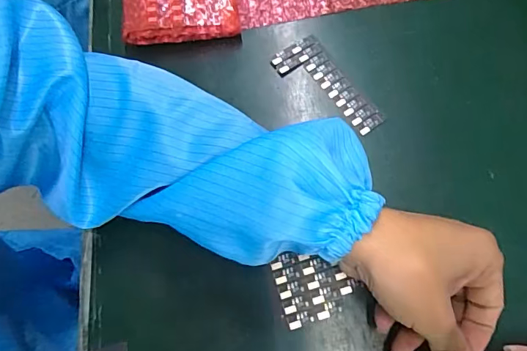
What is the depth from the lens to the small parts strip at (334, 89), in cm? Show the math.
Edge pixels: (287, 45), (367, 135)
True size across the view ≈ 9.7 cm
Apparent size = √((367 − 287)² + (135 − 45)²) = 120 px
Focal length ≈ 430 px
Distance = focal length × true size / apparent size = 430 × 9.7 / 120 = 34.8 cm
